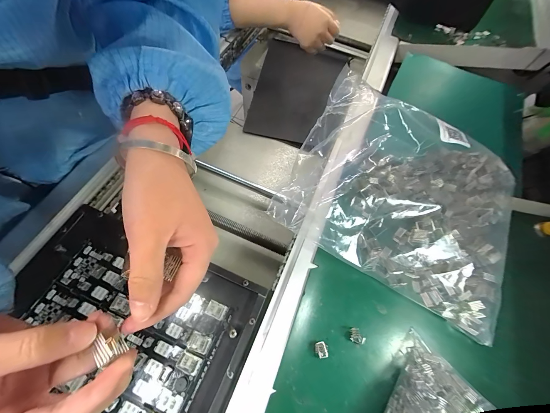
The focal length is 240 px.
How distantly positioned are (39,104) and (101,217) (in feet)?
0.453

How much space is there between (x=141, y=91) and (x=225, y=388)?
28.0cm

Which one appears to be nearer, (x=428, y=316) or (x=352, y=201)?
(x=428, y=316)

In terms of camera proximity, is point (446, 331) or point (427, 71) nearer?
point (446, 331)

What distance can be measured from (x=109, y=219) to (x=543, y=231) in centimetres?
57.7

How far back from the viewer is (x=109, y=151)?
1.117 feet

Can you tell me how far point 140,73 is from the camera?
0.170 m

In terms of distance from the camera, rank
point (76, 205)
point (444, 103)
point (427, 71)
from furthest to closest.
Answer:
point (427, 71), point (444, 103), point (76, 205)

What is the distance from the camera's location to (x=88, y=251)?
0.298 m

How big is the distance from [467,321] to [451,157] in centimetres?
22.1

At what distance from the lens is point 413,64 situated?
0.758m

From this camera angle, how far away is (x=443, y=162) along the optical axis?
1.144 feet

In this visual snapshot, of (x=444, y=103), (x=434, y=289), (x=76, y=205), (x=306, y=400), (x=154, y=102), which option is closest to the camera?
(x=154, y=102)

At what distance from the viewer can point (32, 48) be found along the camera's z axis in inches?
7.72

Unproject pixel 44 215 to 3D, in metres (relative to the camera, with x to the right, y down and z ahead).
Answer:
(-0.296, 0.012, 0.304)

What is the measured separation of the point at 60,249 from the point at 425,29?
0.960 metres

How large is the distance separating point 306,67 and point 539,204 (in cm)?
59.4

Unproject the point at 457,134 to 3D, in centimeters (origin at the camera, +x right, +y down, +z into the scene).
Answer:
(23.1, -9.1, 29.9)

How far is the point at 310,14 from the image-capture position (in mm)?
488

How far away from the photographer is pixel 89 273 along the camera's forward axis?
0.285m

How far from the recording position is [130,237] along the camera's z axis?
0.480 feet

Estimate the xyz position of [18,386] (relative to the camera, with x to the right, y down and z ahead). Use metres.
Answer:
(-0.148, 0.104, 0.136)

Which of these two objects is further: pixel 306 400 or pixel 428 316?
pixel 428 316
